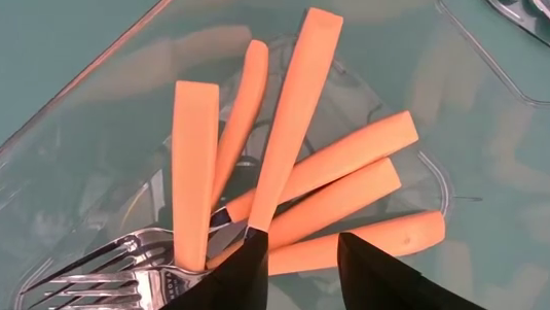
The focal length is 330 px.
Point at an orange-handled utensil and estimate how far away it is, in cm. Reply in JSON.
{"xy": [196, 95], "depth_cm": 13.4}
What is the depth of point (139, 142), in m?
0.180
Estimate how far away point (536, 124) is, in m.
0.203
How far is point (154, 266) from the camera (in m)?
0.152
